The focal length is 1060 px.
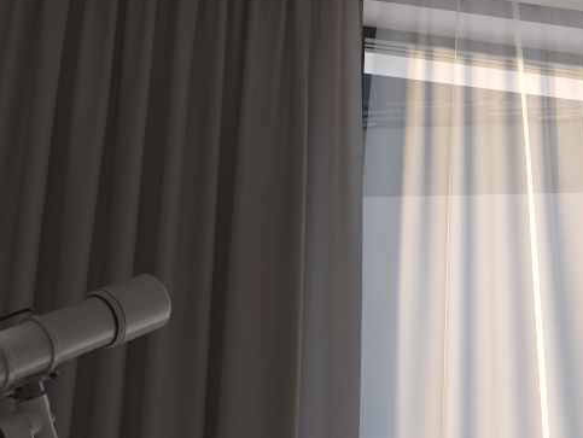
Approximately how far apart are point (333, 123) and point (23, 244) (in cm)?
88

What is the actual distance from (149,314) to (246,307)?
0.53 metres

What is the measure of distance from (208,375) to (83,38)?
0.96 meters

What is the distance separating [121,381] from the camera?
8.23 ft

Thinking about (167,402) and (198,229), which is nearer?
(167,402)

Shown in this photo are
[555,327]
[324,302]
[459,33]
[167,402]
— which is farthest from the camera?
[459,33]

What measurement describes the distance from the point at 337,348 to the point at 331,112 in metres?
0.66

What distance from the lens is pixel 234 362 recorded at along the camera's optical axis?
254 centimetres

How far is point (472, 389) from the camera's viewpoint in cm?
275

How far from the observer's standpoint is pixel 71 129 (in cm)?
276

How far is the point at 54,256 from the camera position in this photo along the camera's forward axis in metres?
2.71

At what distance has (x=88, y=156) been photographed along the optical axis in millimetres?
2718

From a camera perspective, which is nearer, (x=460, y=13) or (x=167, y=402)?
(x=167, y=402)

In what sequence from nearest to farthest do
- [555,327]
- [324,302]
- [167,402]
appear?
[167,402], [324,302], [555,327]

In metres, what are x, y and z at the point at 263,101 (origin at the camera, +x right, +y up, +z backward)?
(-0.07, 0.32, -2.90)

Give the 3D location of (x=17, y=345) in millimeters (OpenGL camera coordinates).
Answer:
(-487, -226, -1878)

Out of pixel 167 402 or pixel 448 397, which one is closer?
pixel 167 402

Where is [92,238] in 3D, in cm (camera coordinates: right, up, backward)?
(-50, -5, -266)

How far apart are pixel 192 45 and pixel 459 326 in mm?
1050

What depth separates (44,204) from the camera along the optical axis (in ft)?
8.83

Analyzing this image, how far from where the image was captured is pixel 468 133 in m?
3.03

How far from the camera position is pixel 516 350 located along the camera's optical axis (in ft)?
9.20

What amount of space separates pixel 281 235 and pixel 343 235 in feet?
0.56
